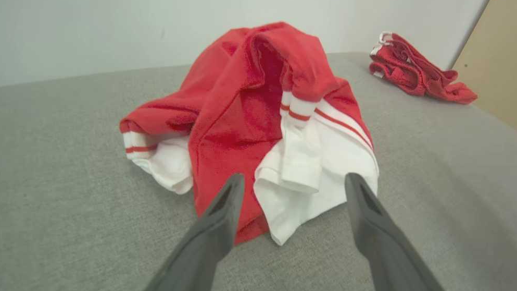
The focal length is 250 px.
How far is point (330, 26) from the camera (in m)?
0.68
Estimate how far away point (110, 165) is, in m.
0.19
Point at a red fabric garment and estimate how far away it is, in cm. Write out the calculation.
Location: (401, 65)
Opposite edges: (374, 48), (471, 102)
Apparent size = sqrt((471 - 374)**2 + (102 - 48)**2) = 111 px
Physical size ~ 20.0 cm
Depth = focal length * physical size / apparent size = 250 * 20.0 / 111 = 45.0 cm
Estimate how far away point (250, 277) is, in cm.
15.9
